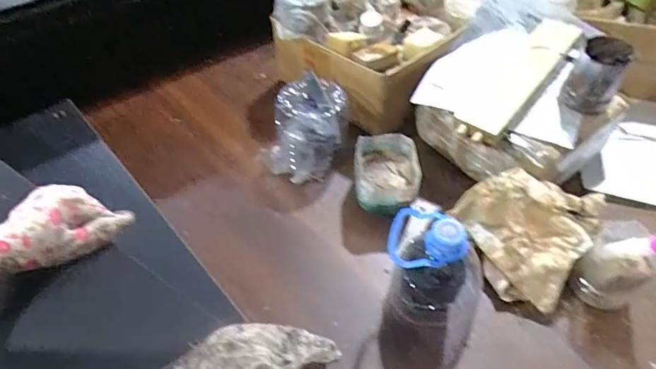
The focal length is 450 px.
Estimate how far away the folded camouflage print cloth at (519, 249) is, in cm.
52.9
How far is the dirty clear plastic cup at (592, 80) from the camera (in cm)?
56.3
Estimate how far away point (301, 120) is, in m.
0.615
